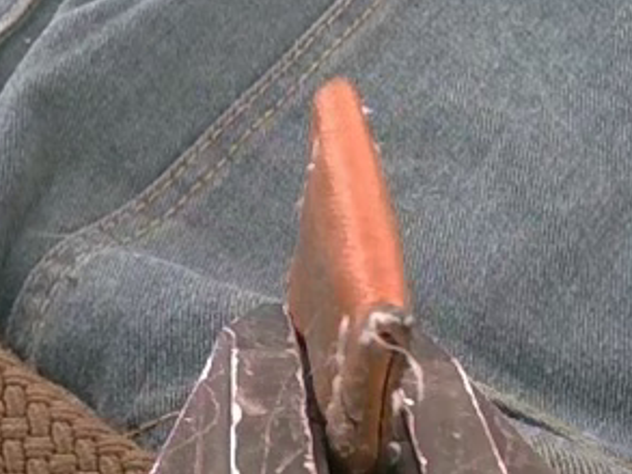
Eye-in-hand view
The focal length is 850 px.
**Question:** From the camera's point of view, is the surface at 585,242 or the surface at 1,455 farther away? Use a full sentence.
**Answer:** Of the surface at 1,455 and the surface at 585,242, the one sitting further away is the surface at 585,242.

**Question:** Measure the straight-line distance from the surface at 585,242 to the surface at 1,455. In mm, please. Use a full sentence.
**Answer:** The surface at 585,242 and the surface at 1,455 are 129 mm apart.

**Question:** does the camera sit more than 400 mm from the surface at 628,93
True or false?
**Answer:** false

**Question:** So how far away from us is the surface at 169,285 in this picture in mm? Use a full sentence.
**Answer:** In this image, the depth of the surface at 169,285 is roughly 171 mm.

